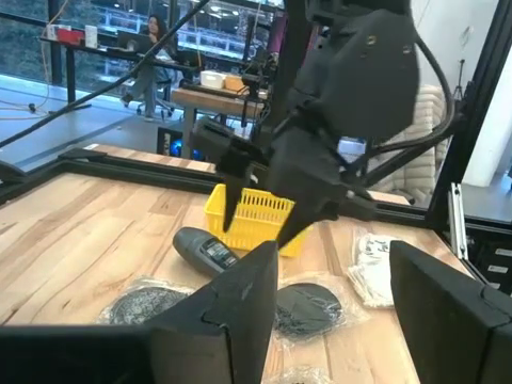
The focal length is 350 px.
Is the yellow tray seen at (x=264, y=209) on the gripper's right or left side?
Left
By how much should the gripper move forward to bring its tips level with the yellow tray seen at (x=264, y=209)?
39.5 centimetres
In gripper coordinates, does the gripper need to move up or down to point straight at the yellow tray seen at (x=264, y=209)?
Down
